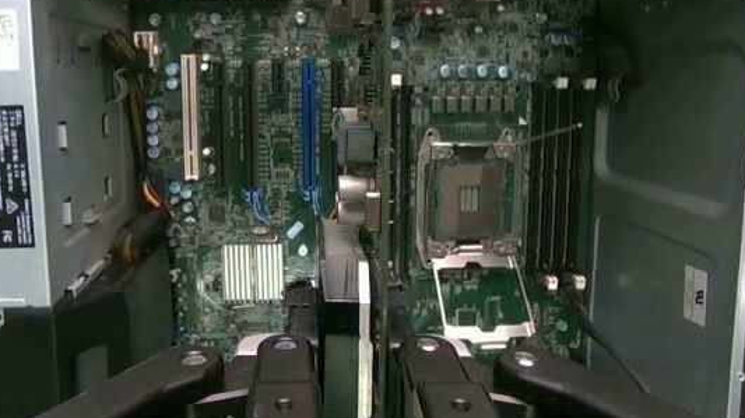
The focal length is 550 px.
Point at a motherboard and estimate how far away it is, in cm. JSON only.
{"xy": [266, 97], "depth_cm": 38.8}
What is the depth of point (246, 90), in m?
0.387
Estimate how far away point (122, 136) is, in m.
0.361
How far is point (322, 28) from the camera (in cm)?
38.5
